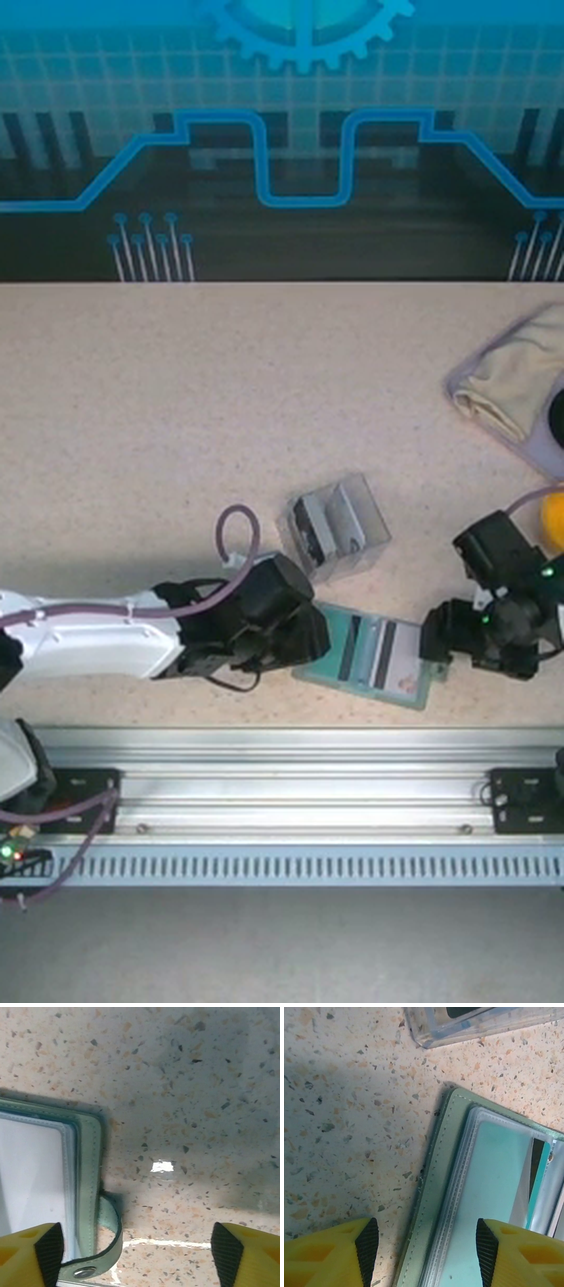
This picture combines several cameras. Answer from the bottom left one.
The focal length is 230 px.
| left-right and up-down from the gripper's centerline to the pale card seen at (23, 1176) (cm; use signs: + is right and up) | [-6.4, +0.2] |
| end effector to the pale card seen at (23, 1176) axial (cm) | 4.0 |
